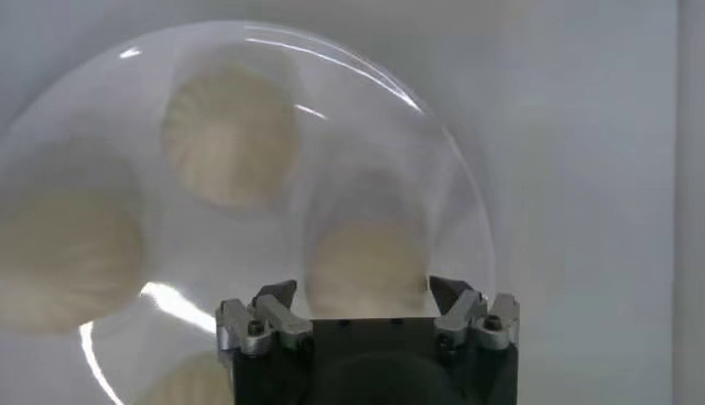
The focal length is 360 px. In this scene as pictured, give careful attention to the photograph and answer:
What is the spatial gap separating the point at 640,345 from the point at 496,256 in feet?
0.452

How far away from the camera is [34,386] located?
215 millimetres

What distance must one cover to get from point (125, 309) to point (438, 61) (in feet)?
0.895

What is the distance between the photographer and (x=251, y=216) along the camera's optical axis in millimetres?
242

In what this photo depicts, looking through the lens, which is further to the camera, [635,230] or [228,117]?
[635,230]

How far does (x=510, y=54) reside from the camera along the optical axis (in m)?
0.272

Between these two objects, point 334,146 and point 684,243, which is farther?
point 684,243

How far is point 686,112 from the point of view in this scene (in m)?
0.286

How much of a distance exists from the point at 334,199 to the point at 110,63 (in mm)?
157

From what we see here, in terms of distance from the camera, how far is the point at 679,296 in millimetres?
282

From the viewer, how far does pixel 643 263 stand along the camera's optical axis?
0.917ft

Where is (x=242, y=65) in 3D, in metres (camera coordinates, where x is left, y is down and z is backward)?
(0.071, -0.091, -0.230)

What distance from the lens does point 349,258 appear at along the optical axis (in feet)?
0.860

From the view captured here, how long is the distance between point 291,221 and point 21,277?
0.162m

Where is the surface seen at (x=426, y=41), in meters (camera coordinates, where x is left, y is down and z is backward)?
(-0.052, -0.122, -0.264)

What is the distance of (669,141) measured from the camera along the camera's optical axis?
0.935ft

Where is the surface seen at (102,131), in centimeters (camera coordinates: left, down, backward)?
(15.4, -4.8, -22.0)

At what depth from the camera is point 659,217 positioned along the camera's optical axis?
282 millimetres

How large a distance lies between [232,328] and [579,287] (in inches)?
9.95

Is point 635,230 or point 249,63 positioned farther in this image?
point 635,230

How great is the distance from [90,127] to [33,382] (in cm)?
15.6
